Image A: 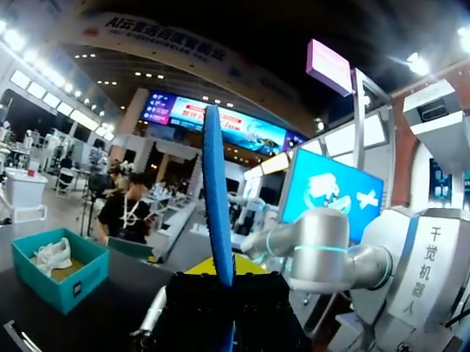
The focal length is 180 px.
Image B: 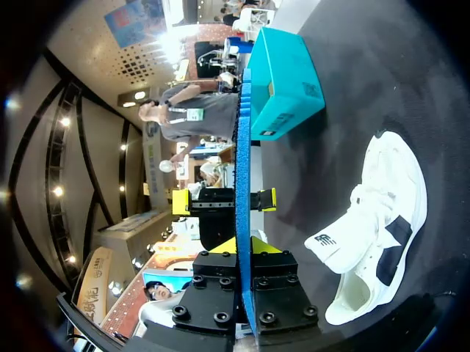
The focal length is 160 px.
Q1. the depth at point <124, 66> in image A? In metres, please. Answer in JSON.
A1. {"result_m": 4.74}

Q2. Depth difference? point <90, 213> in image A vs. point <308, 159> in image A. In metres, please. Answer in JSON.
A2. {"result_m": 0.68}

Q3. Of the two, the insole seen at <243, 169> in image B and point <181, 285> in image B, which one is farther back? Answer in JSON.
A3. {"result": "point <181, 285> in image B"}

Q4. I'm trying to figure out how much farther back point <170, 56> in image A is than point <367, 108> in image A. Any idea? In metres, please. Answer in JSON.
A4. {"result_m": 1.74}

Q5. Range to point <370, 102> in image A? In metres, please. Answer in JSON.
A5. {"result_m": 2.52}

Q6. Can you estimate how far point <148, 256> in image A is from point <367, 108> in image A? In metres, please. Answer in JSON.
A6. {"result_m": 3.97}

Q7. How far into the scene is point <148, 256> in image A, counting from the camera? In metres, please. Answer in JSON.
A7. {"result_m": 1.14}

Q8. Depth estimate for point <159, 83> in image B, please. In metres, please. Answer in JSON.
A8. {"result_m": 4.73}

